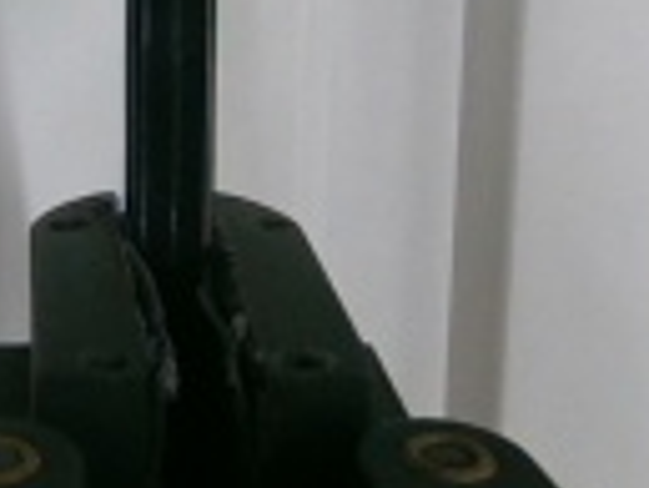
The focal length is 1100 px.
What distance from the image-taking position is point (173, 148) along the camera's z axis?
0.312ft

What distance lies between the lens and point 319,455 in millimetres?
79

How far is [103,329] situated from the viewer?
3.25 inches

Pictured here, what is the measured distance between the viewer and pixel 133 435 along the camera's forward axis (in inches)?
3.03

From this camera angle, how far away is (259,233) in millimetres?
104

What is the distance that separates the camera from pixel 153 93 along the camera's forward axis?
94mm

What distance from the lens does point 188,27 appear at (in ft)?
0.31

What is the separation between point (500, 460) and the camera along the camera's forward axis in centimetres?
7.7

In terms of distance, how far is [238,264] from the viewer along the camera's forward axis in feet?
0.31
